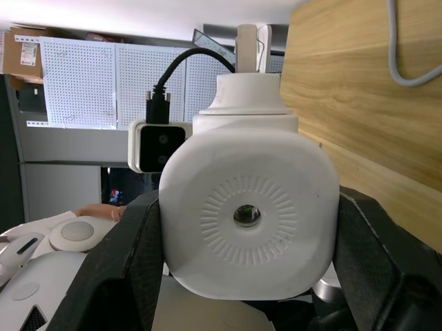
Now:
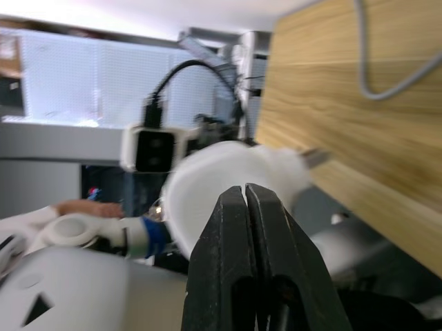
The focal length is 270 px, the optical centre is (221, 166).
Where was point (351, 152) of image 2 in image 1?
[381, 147]
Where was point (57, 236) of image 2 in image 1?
[61, 241]
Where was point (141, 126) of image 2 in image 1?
[146, 121]
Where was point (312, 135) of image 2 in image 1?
[335, 130]
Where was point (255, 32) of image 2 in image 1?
[270, 26]
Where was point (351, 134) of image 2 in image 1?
[380, 127]
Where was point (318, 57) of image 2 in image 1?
[341, 45]
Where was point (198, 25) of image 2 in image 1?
[212, 22]
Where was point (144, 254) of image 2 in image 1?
hidden
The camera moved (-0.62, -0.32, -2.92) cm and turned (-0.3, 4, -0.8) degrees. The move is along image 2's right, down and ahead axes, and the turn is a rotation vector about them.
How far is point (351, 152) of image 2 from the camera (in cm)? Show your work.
Match in image 1: (381, 147)
Lens distortion: small
With the camera's turn undone = (381, 147) rotated by (0.3, -4, 0.8) degrees = (357, 148)
Parallax in x = 357 - 351 = 6 px, too small to triangulate
Depth: about 36.4 cm
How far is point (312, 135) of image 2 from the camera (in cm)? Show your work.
Match in image 1: (335, 130)
Lens distortion: small
With the camera's turn undone = (335, 130) rotated by (0.3, -4, 0.8) degrees = (314, 131)
Parallax in y = 131 - 135 = -4 px, too small to triangulate
Depth: about 45.9 cm
